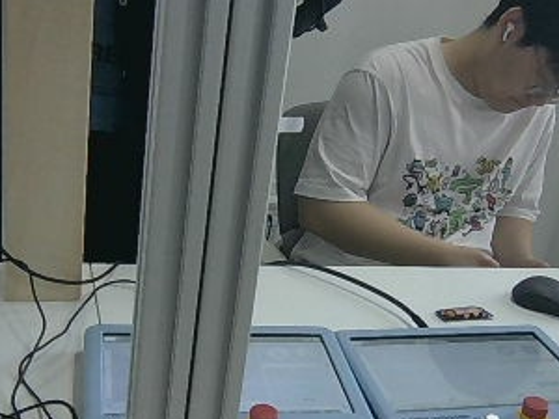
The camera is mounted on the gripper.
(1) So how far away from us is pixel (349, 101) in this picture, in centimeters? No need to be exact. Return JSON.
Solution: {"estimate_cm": 157}
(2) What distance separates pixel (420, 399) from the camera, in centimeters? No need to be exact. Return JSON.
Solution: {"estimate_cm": 96}
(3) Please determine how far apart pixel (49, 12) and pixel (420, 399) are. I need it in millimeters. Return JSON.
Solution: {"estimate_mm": 596}
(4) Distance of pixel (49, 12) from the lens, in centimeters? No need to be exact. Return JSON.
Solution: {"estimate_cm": 98}
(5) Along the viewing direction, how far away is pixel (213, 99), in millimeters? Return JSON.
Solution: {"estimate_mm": 416}
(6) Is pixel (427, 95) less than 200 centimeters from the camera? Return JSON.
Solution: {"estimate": true}
